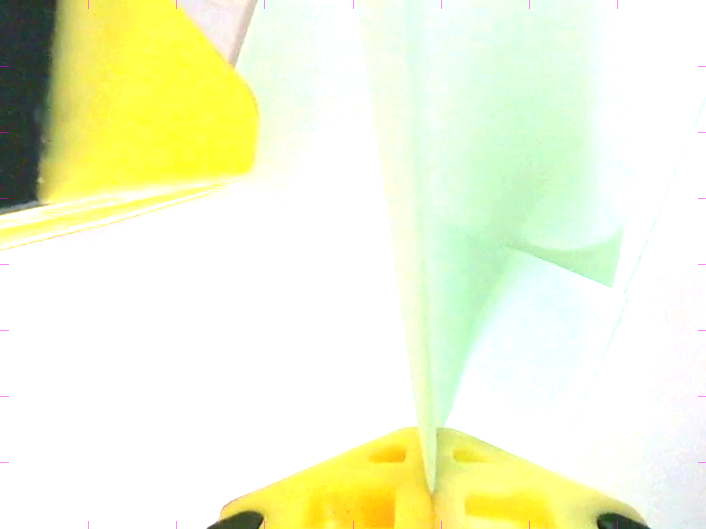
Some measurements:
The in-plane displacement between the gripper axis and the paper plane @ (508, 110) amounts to 15 millimeters right and 51 millimeters up.
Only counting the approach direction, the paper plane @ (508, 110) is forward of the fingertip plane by 37 millimeters.
